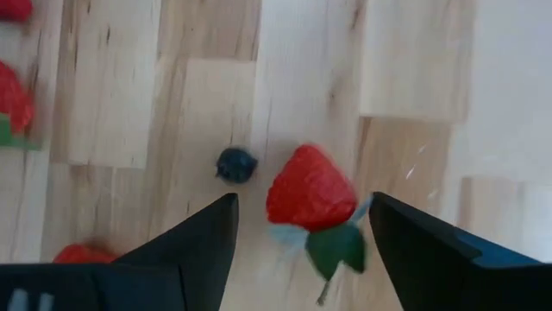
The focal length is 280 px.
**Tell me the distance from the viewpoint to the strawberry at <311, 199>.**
Roughly 8.8 centimeters.

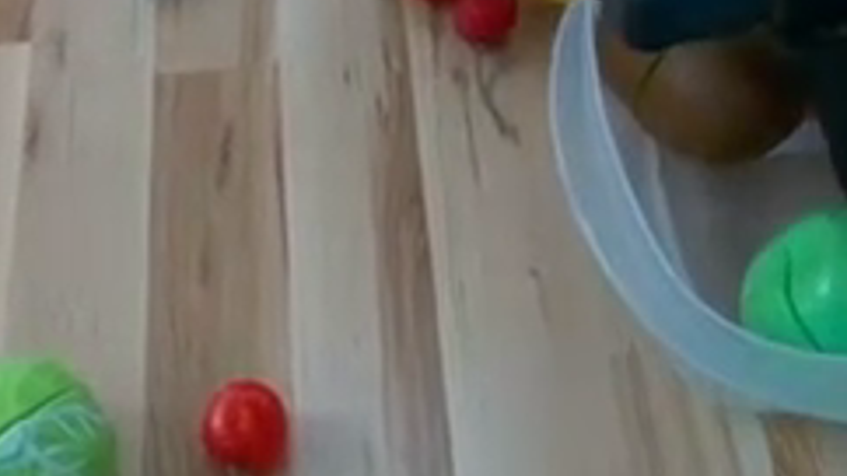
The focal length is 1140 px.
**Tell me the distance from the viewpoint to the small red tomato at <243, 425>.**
Roughly 31.2 centimeters.

